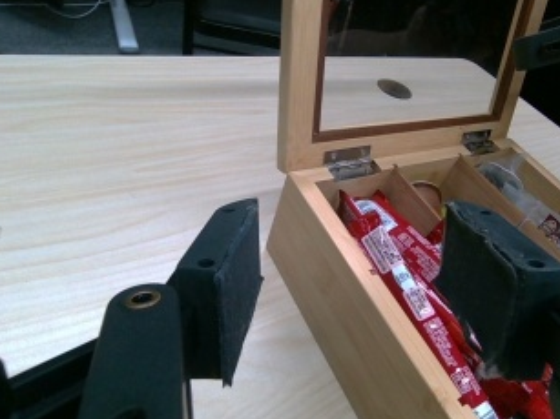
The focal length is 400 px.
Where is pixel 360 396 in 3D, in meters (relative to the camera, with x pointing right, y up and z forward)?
(0.044, -0.103, 0.214)

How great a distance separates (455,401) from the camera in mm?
160

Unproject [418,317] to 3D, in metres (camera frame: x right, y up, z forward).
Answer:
(0.069, -0.054, 0.190)

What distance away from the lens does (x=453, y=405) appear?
0.16 metres

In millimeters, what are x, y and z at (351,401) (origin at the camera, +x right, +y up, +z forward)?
(41, -111, 223)

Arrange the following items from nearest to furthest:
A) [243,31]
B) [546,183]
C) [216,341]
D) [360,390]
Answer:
[216,341], [360,390], [546,183], [243,31]

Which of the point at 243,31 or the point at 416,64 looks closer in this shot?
the point at 416,64

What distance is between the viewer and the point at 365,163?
26.5cm

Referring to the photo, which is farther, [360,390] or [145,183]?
[145,183]

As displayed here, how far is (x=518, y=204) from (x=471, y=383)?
0.17 meters

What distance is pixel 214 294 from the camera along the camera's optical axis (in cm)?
7.6

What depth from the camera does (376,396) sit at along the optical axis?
0.20 meters

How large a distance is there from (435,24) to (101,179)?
10.28 inches

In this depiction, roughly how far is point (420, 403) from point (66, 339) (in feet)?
0.61

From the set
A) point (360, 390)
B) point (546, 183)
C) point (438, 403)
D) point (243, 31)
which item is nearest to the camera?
point (438, 403)

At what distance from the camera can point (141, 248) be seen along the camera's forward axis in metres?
0.27

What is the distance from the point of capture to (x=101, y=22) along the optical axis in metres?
1.73

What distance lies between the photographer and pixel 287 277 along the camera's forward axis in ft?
0.88

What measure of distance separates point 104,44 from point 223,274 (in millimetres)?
1811

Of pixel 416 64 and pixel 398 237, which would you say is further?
pixel 416 64

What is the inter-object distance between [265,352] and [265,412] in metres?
0.03

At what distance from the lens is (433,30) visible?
25.8 centimetres

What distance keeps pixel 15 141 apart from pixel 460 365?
0.34 m
